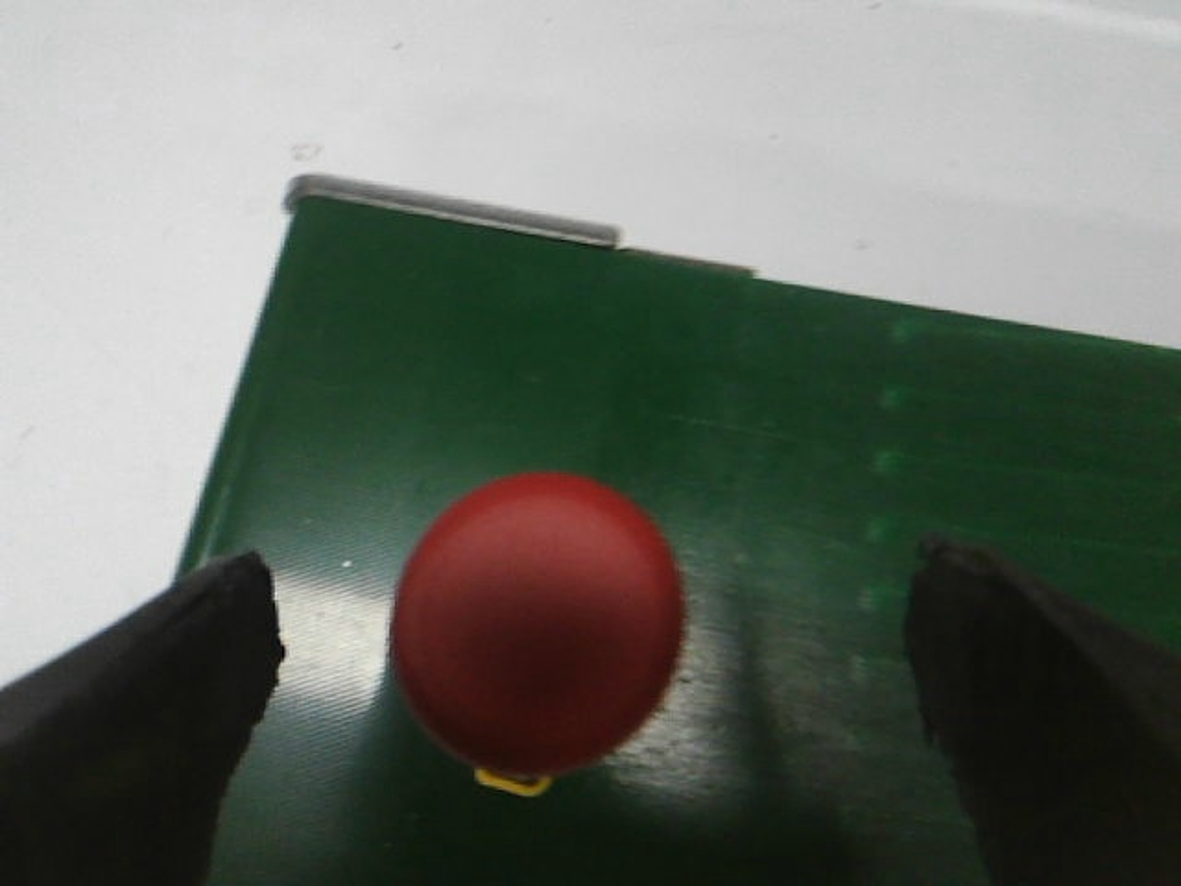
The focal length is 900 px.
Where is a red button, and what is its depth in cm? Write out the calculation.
Location: (539, 613)
Edges: (508, 773), (567, 474)
Size in pixels = sqrt((567 - 508)^2 + (773 - 474)^2) = 305 px
Real size: about 4.4 cm
Distance from the camera = focal length * real size / size in pixels = 900 * 4.4 / 305 = 13.0 cm
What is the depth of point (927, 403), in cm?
20.4
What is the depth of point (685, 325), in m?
0.21
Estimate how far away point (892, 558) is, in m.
0.20
